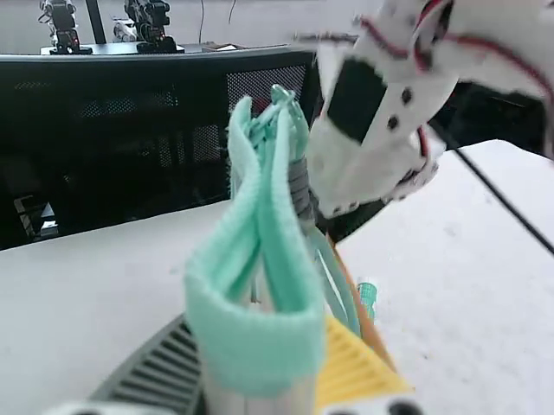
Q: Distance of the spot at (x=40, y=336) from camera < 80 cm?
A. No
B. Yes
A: B
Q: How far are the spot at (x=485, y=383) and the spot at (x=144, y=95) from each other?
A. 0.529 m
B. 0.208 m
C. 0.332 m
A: A
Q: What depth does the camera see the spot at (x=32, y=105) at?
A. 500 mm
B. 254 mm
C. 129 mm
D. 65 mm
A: A
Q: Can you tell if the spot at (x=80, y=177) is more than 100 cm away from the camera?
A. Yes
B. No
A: B
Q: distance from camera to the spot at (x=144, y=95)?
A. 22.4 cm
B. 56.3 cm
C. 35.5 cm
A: B
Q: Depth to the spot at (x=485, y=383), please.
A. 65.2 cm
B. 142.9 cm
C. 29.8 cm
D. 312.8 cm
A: C
